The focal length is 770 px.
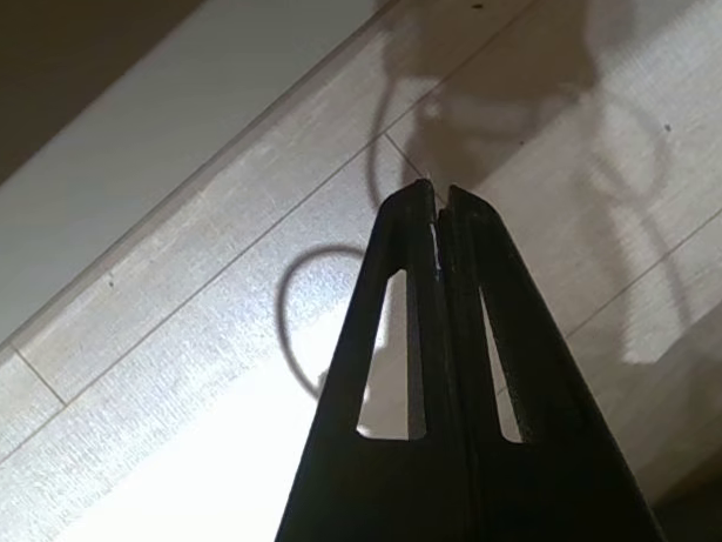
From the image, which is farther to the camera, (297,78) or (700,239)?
(700,239)

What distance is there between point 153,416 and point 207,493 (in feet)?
0.23

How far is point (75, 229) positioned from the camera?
472 millimetres

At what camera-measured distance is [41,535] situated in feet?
1.90

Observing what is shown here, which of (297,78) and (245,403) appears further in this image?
(245,403)

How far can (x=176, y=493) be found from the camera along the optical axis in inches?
22.52

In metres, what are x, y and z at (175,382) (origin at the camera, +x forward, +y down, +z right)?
(0.561, 0.081, -0.135)

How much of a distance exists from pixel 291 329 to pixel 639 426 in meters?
0.26

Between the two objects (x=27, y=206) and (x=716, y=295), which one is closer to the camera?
(x=27, y=206)

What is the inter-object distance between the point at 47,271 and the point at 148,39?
15.6 centimetres

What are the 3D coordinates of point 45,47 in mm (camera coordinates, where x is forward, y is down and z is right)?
(455, -135, -190)

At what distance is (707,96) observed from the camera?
523mm

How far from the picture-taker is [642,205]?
0.53 meters

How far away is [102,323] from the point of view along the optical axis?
556 mm

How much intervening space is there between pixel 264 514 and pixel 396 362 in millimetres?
150

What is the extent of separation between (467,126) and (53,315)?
32.7 centimetres

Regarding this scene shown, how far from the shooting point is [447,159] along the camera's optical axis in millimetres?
535

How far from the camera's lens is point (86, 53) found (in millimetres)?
455

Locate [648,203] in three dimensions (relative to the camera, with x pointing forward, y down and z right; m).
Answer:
(0.534, -0.048, 0.203)

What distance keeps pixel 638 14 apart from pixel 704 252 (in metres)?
0.17

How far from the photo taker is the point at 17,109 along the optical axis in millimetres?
461
